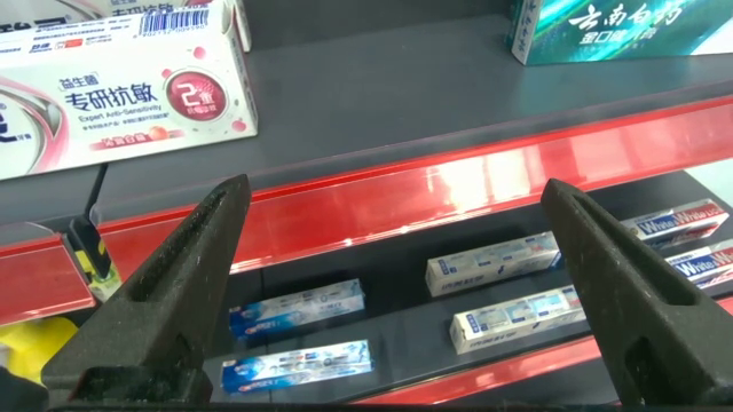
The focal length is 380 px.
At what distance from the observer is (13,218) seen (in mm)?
182

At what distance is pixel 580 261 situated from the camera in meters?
0.10

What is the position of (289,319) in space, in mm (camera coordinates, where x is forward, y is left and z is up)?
(583, 121, -170)

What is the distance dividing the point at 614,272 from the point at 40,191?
254 millimetres

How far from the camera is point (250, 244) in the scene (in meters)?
0.20

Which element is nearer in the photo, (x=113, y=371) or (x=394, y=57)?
(x=113, y=371)

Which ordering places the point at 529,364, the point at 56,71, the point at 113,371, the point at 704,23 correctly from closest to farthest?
the point at 113,371
the point at 56,71
the point at 704,23
the point at 529,364

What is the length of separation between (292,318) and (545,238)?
44.1 centimetres

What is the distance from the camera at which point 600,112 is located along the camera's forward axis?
0.22m

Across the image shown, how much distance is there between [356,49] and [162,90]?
156mm

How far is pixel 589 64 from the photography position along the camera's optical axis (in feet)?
0.85

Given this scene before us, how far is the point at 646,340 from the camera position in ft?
0.26

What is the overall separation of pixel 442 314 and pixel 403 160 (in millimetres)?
450

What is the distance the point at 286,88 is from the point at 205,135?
0.07 metres

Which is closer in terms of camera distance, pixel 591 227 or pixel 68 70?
pixel 591 227

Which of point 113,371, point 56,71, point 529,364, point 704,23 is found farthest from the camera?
point 529,364

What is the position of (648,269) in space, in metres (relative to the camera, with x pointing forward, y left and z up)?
(0.086, -0.066, -0.014)

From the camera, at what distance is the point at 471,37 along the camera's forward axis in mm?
298

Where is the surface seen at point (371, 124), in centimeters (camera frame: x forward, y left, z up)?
(22.2, -0.3, 5.2)

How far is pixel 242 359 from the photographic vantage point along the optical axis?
539 mm

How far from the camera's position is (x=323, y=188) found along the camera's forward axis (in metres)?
0.20

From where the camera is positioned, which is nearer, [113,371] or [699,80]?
[113,371]

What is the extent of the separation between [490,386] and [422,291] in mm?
172
